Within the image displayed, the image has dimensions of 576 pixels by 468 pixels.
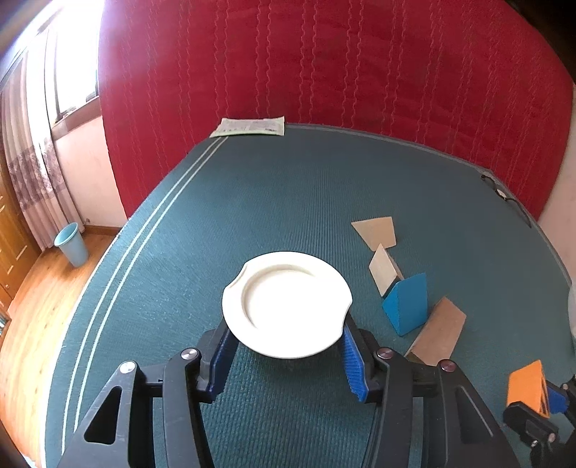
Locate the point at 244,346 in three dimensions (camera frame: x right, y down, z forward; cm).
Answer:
(-2.7, 5.8, 12.6)

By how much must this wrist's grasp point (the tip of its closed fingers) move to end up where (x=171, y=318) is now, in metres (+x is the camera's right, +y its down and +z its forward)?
(-0.081, 0.011, 0.004)

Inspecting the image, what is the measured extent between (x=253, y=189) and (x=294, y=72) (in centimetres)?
35.8

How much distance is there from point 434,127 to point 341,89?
0.262 meters

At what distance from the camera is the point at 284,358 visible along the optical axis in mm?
88

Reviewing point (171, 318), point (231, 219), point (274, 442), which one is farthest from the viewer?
point (231, 219)

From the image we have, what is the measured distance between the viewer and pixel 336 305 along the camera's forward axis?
0.111 m

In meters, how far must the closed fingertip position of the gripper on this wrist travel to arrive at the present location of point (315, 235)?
0.086

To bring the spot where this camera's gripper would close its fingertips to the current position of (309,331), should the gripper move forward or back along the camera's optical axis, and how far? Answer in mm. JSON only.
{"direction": "back", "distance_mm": 28}

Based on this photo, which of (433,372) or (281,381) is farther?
(281,381)

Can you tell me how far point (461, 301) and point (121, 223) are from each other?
1.708 m

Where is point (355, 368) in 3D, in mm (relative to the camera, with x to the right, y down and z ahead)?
(26, 46, 77)

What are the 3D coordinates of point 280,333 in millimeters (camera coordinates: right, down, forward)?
(-4, 39, 102)

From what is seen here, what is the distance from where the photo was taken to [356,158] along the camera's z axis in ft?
1.060

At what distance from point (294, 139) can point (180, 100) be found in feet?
1.133

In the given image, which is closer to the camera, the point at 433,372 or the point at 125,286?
the point at 433,372

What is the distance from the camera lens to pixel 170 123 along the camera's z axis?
460 mm

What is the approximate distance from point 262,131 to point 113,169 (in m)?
0.593

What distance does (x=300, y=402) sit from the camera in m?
0.104

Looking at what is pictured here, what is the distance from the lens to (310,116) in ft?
1.467

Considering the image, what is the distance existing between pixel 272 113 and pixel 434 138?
16.52 inches

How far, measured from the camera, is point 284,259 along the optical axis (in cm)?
12.9

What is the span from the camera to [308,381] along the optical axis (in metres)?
0.112

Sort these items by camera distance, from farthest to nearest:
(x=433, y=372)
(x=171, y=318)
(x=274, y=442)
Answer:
1. (x=171, y=318)
2. (x=274, y=442)
3. (x=433, y=372)

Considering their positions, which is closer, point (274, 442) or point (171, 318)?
point (274, 442)

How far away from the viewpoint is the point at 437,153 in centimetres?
42.1

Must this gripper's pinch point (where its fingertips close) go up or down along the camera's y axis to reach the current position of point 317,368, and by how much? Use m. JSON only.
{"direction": "down", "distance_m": 0.033}
